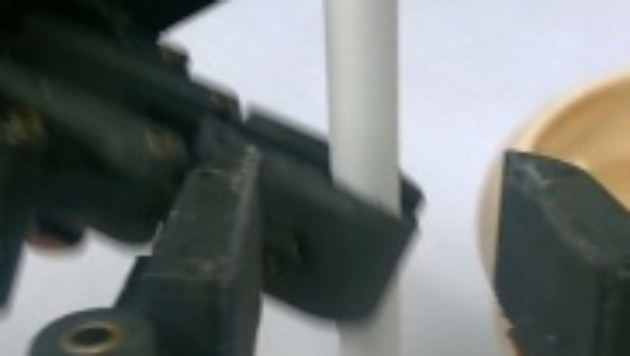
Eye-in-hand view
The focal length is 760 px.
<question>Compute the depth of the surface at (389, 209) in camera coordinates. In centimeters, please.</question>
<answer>13.4 centimeters</answer>
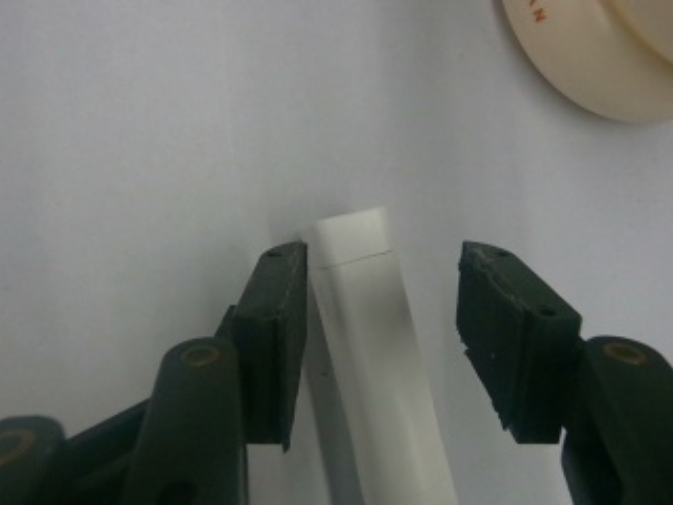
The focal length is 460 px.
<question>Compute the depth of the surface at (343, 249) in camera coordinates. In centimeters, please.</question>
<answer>11.0 centimeters</answer>
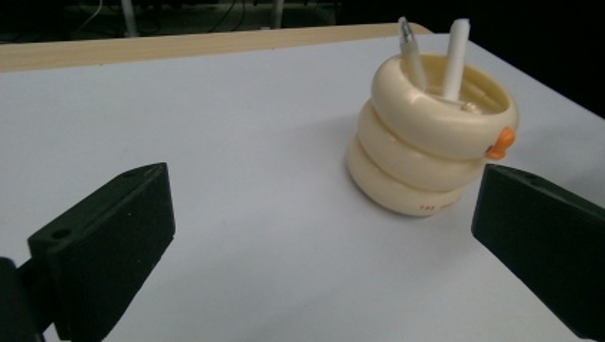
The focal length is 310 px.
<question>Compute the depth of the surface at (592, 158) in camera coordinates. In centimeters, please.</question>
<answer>36.8 centimeters</answer>
